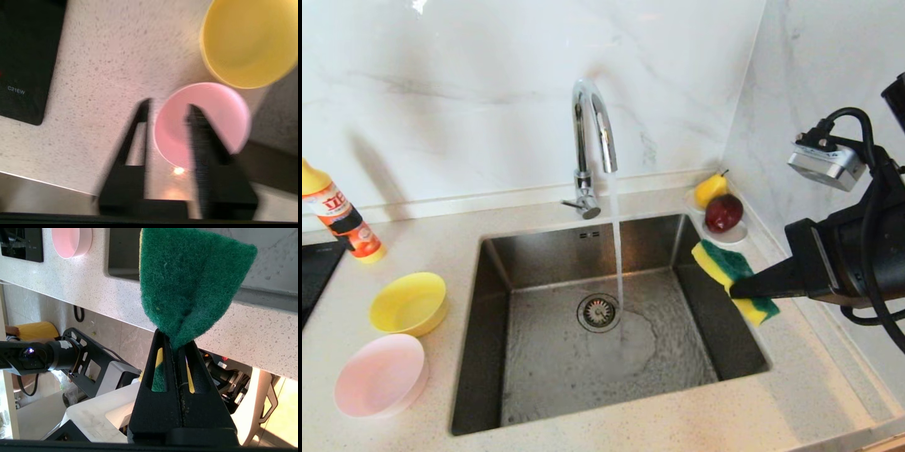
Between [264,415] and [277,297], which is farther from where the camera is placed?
[264,415]

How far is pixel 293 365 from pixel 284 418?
41.07 inches

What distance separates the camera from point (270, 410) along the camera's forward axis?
3.092ft

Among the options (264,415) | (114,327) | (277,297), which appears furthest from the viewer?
(114,327)

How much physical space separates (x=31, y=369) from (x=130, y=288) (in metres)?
0.330

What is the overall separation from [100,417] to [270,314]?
1.031 ft

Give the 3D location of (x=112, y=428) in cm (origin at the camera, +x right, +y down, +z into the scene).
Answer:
(-5.7, 13.8, 31.6)

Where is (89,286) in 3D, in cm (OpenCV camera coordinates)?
(-15.9, -14.4, 54.4)

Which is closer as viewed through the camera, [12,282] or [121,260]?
[121,260]

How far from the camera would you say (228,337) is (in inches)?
13.97

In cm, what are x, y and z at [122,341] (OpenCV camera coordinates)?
(-23.4, 0.9, 176.9)

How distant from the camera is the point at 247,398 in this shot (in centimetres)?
96.6

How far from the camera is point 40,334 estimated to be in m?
2.147

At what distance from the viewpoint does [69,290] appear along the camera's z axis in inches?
23.87

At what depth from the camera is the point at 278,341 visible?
30.9cm

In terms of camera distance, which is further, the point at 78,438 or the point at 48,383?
the point at 48,383

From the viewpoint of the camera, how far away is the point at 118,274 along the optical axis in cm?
52.4

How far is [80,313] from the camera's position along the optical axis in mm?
2047

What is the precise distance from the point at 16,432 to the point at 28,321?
1.821 meters

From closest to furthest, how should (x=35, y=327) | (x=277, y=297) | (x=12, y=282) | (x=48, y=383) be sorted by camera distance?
1. (x=277, y=297)
2. (x=12, y=282)
3. (x=35, y=327)
4. (x=48, y=383)

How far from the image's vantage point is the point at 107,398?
381 mm

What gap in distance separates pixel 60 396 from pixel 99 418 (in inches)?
78.46

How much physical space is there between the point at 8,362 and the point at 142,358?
1.202m
